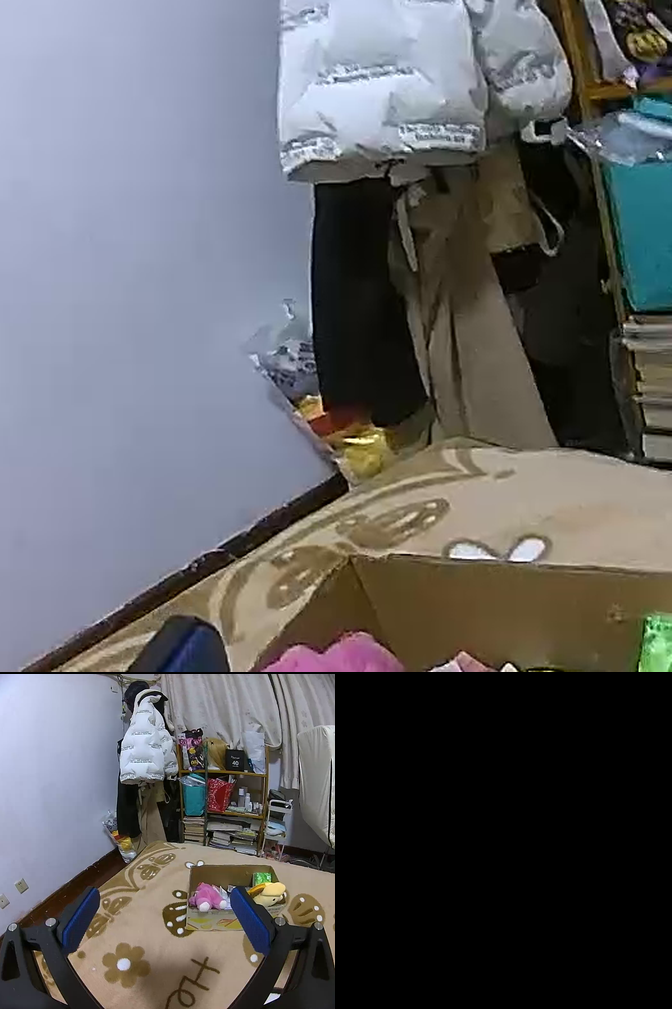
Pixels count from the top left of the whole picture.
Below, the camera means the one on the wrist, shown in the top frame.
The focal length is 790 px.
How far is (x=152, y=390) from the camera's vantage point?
56.81 inches

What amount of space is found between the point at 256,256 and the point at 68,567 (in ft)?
2.237

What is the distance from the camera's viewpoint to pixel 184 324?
1.467 metres

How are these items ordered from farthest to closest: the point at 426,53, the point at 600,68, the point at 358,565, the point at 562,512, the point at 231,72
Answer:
the point at 231,72 → the point at 600,68 → the point at 426,53 → the point at 562,512 → the point at 358,565

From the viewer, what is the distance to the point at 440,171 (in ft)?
4.242

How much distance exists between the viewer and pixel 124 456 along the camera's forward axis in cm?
142.5

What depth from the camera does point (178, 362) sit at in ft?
4.808

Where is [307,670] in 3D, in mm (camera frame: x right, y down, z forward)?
(-20, 157, 357)

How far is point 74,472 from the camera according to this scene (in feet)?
4.502

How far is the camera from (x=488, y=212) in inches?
52.45

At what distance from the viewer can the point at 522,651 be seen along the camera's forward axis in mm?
428

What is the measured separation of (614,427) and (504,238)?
40.3 centimetres

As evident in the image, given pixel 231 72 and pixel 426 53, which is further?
pixel 231 72

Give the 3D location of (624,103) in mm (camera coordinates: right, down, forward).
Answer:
(439, -377, 1157)

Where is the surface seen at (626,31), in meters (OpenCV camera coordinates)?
(0.416, -0.475, 1.090)

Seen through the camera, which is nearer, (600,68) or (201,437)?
(600,68)

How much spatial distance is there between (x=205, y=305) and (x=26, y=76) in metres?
0.547

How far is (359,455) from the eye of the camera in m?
1.475

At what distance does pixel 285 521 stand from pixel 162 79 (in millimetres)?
906

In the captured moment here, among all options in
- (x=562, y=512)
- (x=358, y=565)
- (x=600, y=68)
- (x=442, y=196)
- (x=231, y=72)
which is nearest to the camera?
(x=358, y=565)

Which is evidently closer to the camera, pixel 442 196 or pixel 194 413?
pixel 442 196

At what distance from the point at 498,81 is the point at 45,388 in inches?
35.55

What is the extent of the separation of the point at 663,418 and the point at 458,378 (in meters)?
0.376
